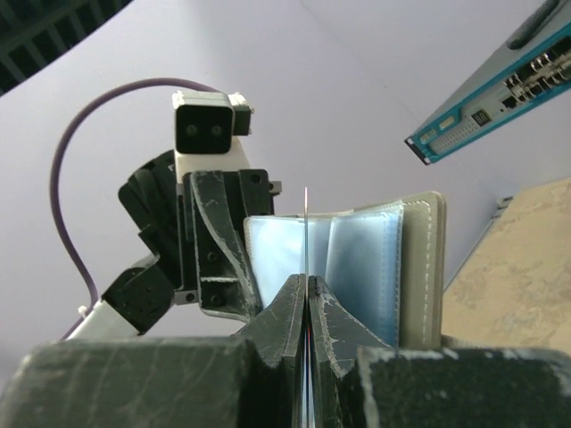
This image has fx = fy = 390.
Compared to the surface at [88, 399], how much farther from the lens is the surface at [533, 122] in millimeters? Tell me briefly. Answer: I'd say 667 millimetres.
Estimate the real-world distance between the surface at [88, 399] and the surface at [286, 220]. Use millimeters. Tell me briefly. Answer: Straight line: 157 millimetres.
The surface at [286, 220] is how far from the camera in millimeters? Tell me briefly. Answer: Roughly 187 millimetres from the viewpoint.
